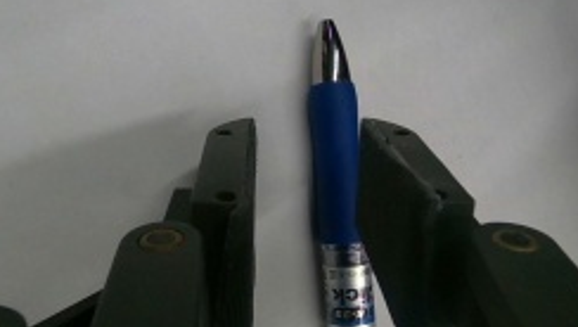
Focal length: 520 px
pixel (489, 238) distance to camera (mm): 72
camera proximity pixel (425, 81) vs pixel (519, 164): pixel (425, 81)
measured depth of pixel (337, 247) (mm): 123
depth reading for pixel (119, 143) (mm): 102
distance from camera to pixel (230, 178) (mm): 82
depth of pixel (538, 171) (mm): 193
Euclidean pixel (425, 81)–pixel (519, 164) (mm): 55
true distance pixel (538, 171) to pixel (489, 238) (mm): 137
